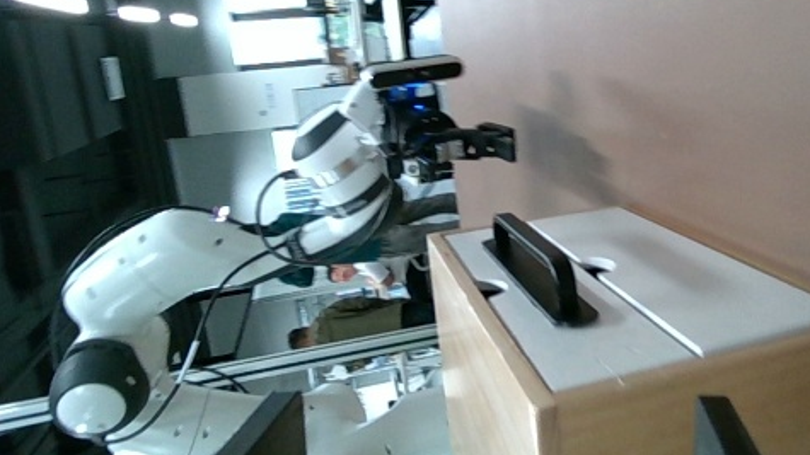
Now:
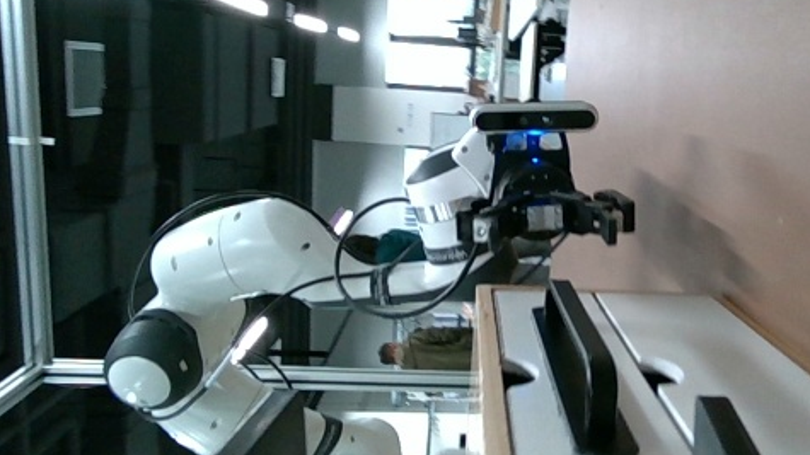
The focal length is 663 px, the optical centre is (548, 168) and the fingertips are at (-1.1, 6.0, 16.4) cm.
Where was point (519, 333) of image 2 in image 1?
[478, 261]
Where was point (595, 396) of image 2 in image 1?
[561, 284]
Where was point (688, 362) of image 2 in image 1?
[614, 255]
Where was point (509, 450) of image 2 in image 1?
[507, 334]
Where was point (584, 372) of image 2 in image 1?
[547, 271]
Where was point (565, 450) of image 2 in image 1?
[547, 325]
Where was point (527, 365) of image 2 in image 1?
[495, 281]
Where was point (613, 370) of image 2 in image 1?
[568, 265]
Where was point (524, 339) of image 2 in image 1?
[484, 265]
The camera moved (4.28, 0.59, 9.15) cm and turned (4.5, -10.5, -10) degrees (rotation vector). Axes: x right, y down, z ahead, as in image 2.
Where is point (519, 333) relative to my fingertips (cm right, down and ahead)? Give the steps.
In image 1: (478, 261)
Lens distortion: small
Corrected for the turn = (478, 261) rotated by (-4.5, 10.5, 10) degrees = (579, 311)
Shift in x = 579 - 519 = 60 px
Pixels from centre = 579 - 548 = 31 px
Depth = (focal length * move right - pixels from centre * move ahead) / shift = (663 * 4.28 - 31 * 9.15) / 60 = (2837.64 - 283.65) / 60 = 2553.99 / 60 = 42.6 cm
Right of the camera = (x - centre x) * depth / focal length = (519 - 548) * 42.6 / 663 = -1.9 cm
Down from the camera = (y - centre y) * depth / focal length = (333 - 168) * 42.6 / 663 = 10.6 cm
From the fingertips = (right, down, depth) - fingertips = (-1.9, 10.6, 42.6) - (-1.1, 6.0, 16.4) = (-0.8, 4.6, 26.2) cm
Is that point where the fingertips would close? no
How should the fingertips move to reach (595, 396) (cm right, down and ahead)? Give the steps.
In image 1: (561, 284)
Lens distortion: small
Corrected for the turn = (561, 284) rotated by (-4.5, 10.5, 10) degrees = (659, 352)
Shift in x = 659 - 595 = 64 px
Pixels from centre = 659 - 548 = 111 px
Depth = (focal length * move right - pixels from centre * move ahead) / shift = (663 * 4.28 - 111 * 9.15) / 64 = (2837.64 - 1015.65) / 64 = 1821.99 / 64 = 28.5 cm
Right of the camera = (x - centre x) * depth / focal length = (595 - 548) * 28.5 / 663 = 2.0 cm
Down from the camera = (y - centre y) * depth / focal length = (396 - 168) * 28.5 / 663 = 9.8 cm
From the fingertips = (right, down, depth) - fingertips = (2.0, 9.8, 28.5) - (-1.1, 6.0, 16.4) = (3.1, 3.8, 12.1) cm
Is that point where the fingertips would close? no
